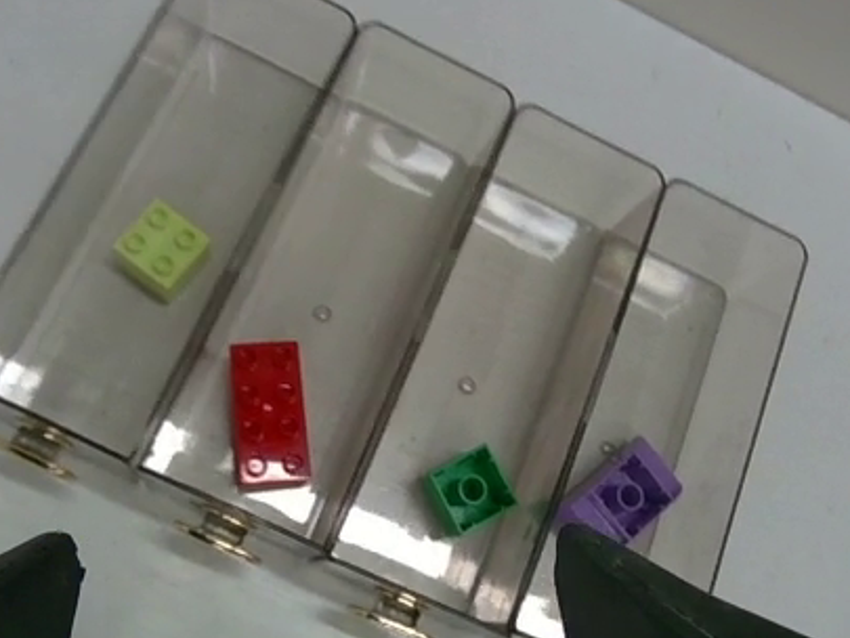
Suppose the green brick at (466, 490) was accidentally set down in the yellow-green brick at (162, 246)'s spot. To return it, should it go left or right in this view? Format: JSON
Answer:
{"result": "right"}
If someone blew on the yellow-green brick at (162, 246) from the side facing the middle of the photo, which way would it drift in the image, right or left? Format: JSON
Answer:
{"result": "left"}
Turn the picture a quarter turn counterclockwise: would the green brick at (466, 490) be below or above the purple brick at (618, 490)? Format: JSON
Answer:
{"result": "below"}
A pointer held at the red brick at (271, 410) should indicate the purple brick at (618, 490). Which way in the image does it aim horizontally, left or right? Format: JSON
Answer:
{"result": "right"}
